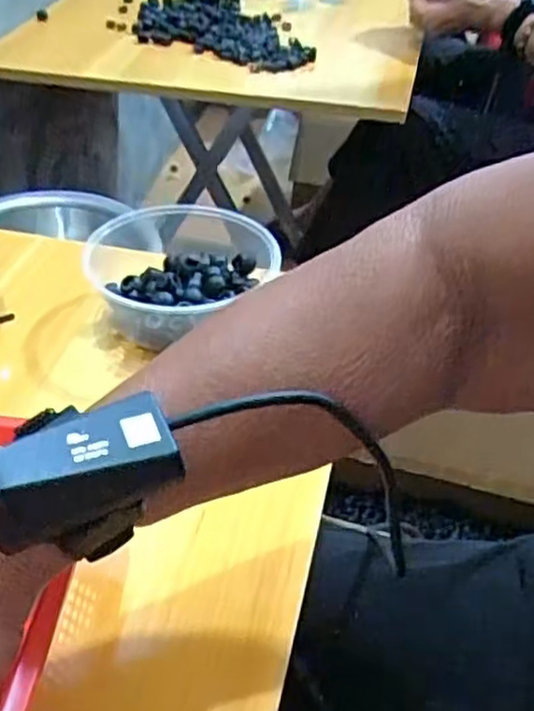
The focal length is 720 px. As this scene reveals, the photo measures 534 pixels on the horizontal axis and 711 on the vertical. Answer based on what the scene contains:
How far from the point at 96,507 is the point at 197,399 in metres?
0.060

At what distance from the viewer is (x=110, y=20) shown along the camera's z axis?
1.128 m

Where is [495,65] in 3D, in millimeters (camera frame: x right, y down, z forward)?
(302, -384, 1085)

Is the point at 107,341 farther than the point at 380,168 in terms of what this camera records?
No

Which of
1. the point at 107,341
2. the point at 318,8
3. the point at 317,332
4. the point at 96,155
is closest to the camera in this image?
the point at 317,332

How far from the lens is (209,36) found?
42.61 inches

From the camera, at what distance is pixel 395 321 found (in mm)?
281

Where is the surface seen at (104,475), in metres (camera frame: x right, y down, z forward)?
(-0.053, 0.039, 0.226)

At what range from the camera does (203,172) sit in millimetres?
1226

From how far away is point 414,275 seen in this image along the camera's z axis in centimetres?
28.2

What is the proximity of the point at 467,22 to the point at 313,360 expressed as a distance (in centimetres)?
100.3

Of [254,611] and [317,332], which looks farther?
[254,611]

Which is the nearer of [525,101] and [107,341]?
[107,341]

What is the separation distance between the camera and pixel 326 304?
11.16 inches

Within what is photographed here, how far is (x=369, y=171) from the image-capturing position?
1.183 m

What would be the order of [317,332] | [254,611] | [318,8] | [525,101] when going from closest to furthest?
[317,332] → [254,611] → [525,101] → [318,8]

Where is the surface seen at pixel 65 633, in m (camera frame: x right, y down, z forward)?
(-0.104, 0.145, 0.348)

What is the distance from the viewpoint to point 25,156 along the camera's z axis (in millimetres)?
1132

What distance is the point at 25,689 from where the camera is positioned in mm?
255

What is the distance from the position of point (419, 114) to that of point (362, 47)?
133 millimetres

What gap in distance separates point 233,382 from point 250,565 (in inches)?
6.55

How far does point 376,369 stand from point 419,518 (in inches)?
29.99

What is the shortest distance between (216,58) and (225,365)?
85.7cm
